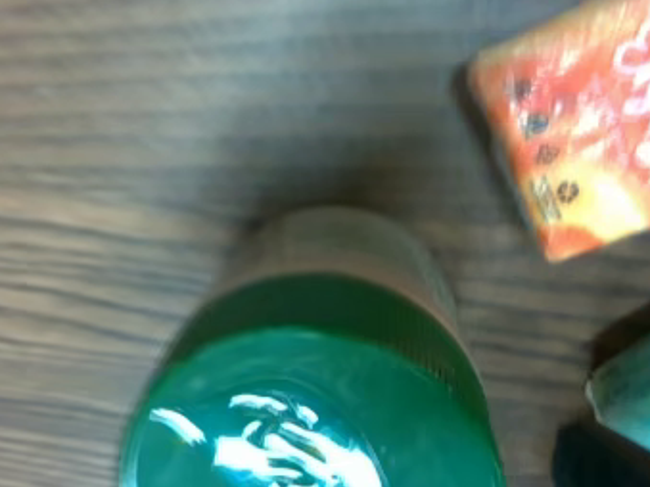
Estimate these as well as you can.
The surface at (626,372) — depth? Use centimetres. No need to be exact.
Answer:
16
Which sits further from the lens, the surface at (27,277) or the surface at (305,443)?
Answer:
surface at (27,277)
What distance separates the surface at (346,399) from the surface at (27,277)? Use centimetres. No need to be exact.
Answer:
13
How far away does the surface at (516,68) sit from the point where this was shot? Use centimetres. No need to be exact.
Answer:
14
